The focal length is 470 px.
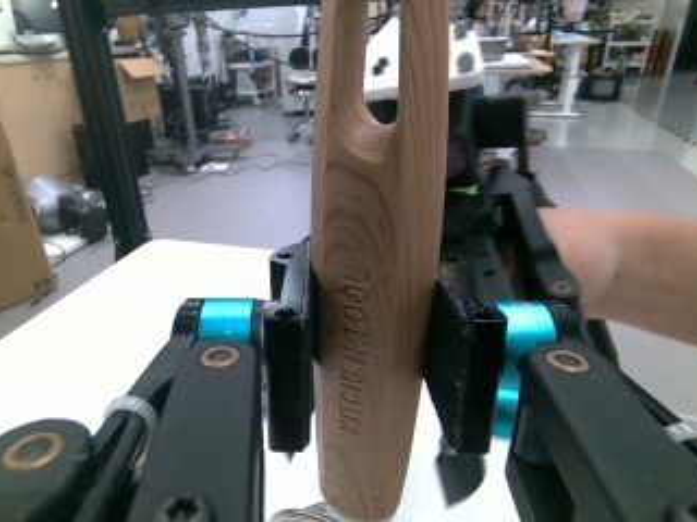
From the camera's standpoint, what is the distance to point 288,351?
3.16 inches

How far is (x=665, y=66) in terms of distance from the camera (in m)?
4.887

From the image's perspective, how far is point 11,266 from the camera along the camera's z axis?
1.653m

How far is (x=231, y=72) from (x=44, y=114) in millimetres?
2448

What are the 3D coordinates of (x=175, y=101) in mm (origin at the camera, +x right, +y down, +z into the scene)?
(-1285, -1186, 3414)

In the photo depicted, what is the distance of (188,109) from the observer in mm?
3333

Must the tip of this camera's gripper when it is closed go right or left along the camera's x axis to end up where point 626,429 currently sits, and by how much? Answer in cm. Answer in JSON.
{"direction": "right", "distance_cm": 3.1}

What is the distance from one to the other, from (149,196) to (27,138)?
73.6 cm

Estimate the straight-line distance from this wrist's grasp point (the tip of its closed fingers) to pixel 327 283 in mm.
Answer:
22

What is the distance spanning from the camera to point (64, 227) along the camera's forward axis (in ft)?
7.244

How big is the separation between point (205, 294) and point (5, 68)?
273.5 centimetres

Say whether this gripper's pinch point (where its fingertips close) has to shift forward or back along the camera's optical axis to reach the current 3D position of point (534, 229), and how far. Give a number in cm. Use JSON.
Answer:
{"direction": "forward", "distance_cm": 6.6}

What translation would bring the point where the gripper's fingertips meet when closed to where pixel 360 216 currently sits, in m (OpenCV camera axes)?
(0.000, -0.015, -0.028)

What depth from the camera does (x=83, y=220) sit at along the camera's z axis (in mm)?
2142

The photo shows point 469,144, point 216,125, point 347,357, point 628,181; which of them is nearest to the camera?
point 347,357

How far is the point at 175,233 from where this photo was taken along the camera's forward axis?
234.7cm

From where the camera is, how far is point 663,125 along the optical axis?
4.016 m

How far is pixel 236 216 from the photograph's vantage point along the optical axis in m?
2.537

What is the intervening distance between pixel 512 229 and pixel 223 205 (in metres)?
2.649

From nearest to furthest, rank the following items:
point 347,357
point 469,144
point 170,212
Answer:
1. point 347,357
2. point 469,144
3. point 170,212

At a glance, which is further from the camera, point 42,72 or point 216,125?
point 216,125

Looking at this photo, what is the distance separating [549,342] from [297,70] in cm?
416.0

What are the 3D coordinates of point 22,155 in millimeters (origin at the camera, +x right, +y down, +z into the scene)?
(-1861, -604, 2567)

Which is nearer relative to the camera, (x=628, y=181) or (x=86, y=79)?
(x=86, y=79)

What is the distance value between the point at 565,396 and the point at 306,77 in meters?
4.099

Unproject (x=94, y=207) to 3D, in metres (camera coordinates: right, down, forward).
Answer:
(-1.208, -0.254, 2.167)

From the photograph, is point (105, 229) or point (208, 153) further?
point (208, 153)
